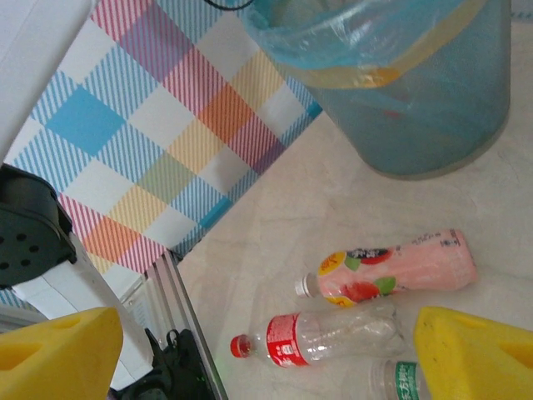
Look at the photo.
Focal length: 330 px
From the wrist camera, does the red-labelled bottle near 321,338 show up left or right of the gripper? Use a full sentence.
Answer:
Horizontally, the red-labelled bottle near 321,338 is offset from the gripper to the right.
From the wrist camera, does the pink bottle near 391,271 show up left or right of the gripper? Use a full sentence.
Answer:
Horizontally, the pink bottle near 391,271 is offset from the gripper to the right.
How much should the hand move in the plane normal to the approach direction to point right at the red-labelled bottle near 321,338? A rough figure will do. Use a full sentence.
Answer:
The sideways and vertical offset from the gripper's axis to the red-labelled bottle near 321,338 is 3 inches to the right and 9 inches down.
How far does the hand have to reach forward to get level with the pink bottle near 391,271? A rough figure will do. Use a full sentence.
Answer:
The fingertips would draw level with the pink bottle near 391,271 after a forward move of 9 inches.
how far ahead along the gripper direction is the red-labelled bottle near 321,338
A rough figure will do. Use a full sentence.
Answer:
In the gripper's forward direction, the gap from the tips to the red-labelled bottle near 321,338 measures 8 inches.
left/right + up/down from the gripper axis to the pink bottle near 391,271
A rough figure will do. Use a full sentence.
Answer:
The in-plane displacement from the gripper axis to the pink bottle near 391,271 amounts to 6 inches to the right and 6 inches down.
